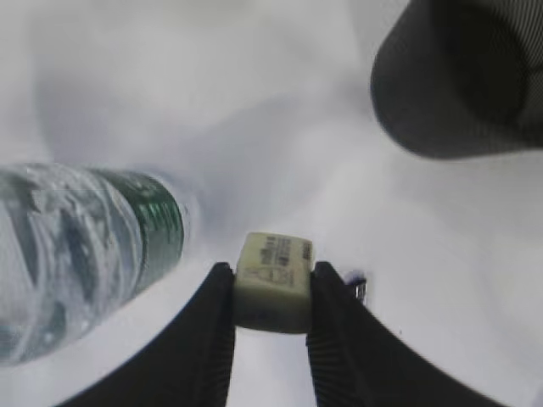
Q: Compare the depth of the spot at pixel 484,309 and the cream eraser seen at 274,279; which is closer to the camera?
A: cream eraser seen at 274,279
